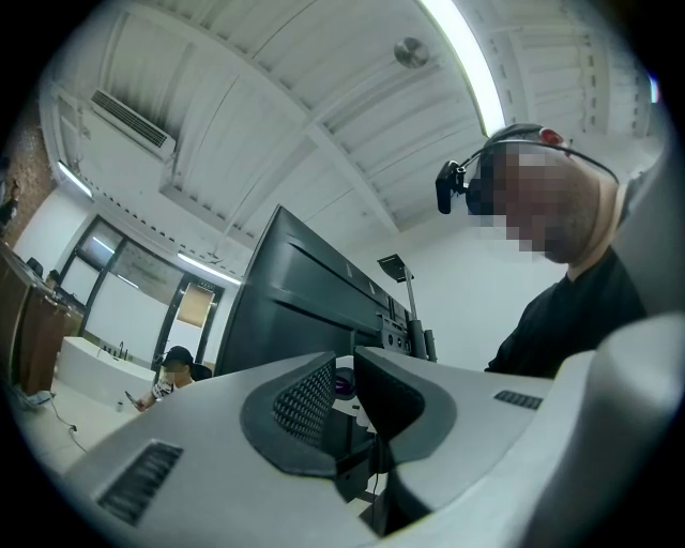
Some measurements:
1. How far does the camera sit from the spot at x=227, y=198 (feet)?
Close to 5.1 feet.
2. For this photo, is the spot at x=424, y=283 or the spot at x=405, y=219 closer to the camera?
The spot at x=424, y=283 is the nearer one.
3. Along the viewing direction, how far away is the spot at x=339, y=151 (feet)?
Its depth is about 3.6 feet.
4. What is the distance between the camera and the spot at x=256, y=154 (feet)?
3.9 feet from the camera.
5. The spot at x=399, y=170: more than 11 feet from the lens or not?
No
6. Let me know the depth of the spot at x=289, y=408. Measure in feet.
0.2 feet or so.
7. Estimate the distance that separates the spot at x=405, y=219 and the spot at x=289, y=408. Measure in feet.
Somewhere around 6.6 feet.
